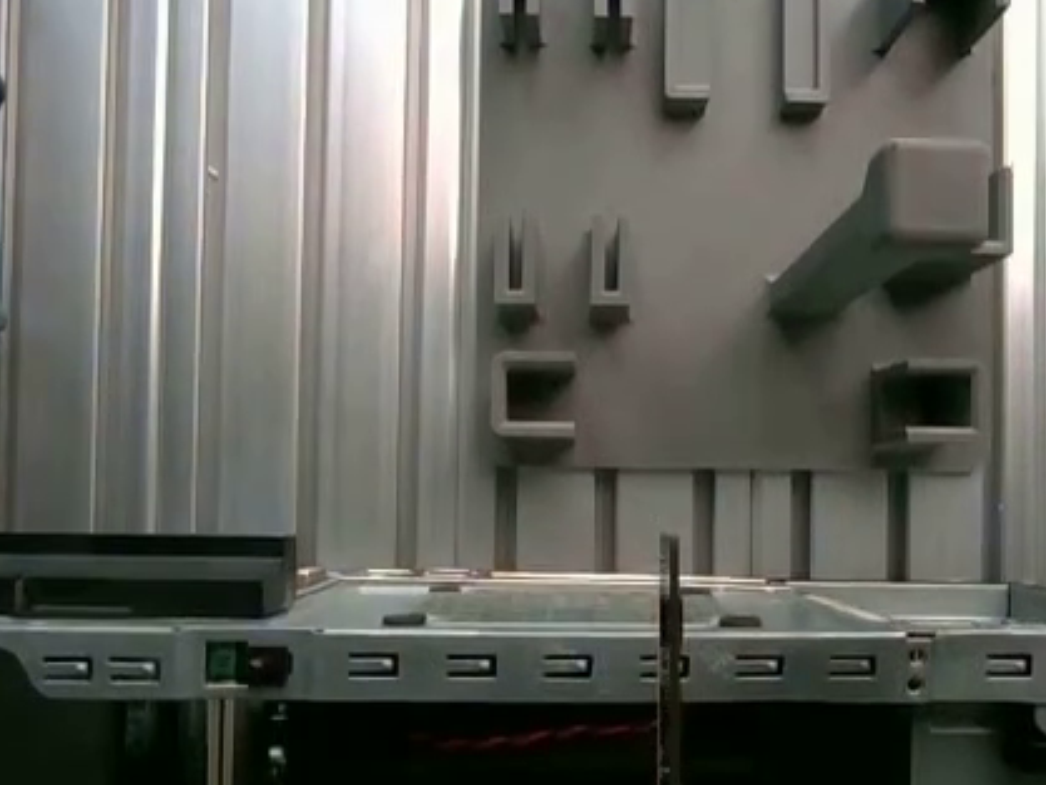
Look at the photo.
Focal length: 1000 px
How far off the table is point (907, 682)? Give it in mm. 167 millimetres
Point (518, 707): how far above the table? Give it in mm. 160 millimetres
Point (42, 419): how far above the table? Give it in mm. 0 millimetres
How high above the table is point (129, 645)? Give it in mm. 170 millimetres
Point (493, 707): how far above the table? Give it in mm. 159 millimetres
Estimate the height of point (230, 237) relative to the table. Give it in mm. 0 millimetres
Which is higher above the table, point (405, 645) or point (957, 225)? point (405, 645)
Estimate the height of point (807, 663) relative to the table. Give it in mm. 168 millimetres
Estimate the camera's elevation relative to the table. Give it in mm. 397 millimetres
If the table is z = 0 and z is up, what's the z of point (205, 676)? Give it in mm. 169 millimetres
